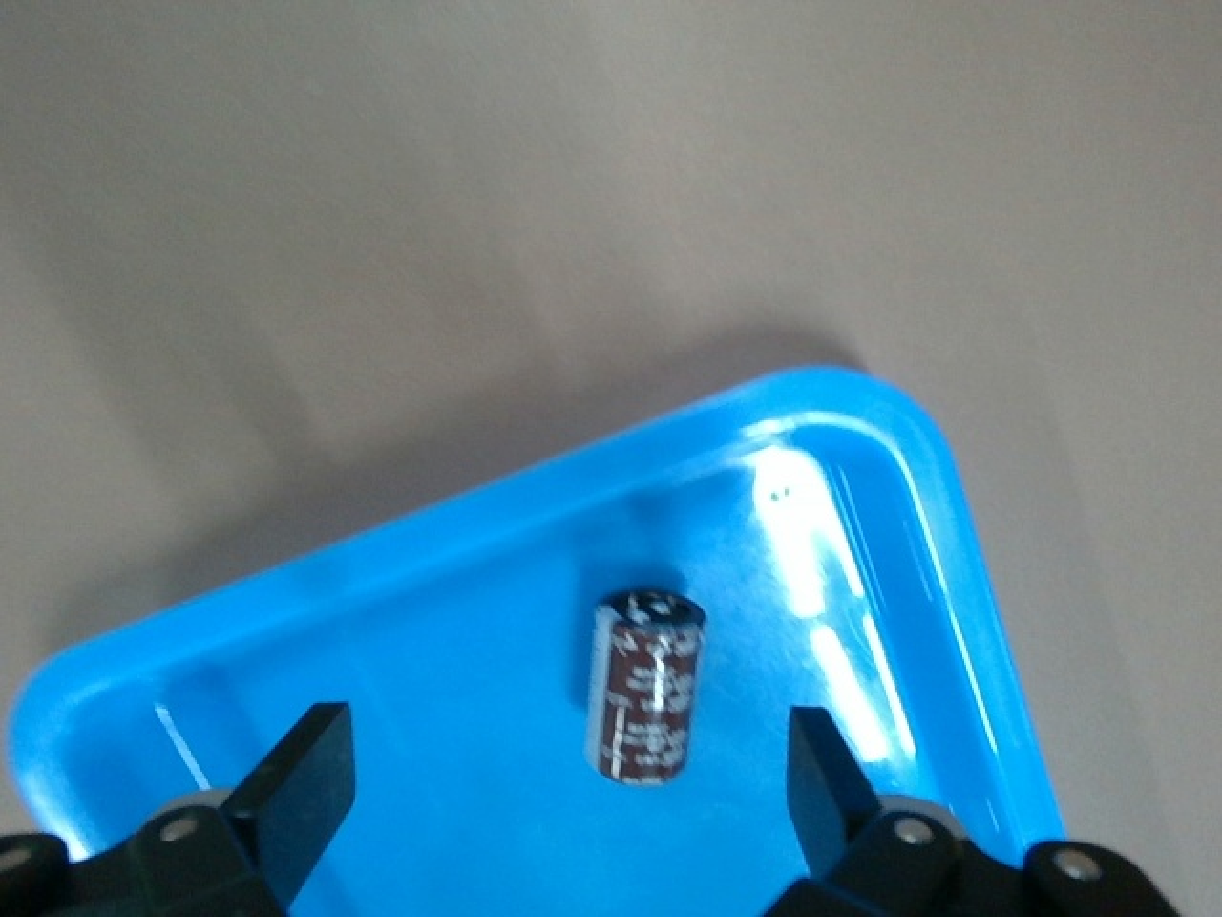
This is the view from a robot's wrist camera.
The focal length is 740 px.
### What is the real-world size of the dark cylindrical electrolytic capacitor at its longest? (in inches) Just the number.
2.1

### How wide is the dark cylindrical electrolytic capacitor, so I know how far to open the claw? (in inches) Just the number.
1.1

### Depth to the dark cylindrical electrolytic capacitor, please. (in inches) Just the number.
7.6

